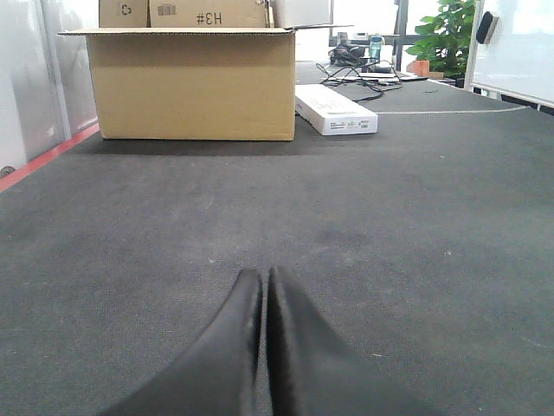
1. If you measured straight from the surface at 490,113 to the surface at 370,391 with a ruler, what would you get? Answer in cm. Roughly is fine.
141 cm
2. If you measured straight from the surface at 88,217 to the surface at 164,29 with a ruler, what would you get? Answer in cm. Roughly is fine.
46 cm
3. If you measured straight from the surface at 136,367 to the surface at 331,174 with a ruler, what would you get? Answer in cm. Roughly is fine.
52 cm
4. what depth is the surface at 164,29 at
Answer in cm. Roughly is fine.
88 cm
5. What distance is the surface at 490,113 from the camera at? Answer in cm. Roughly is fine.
130 cm
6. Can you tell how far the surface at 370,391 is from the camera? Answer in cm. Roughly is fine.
6 cm
